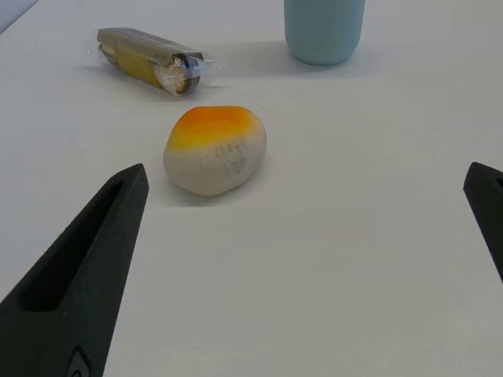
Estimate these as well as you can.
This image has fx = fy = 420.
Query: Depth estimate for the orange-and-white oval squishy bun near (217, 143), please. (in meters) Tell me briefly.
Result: Approximately 0.242m.
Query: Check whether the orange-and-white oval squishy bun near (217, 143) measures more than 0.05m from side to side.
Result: yes
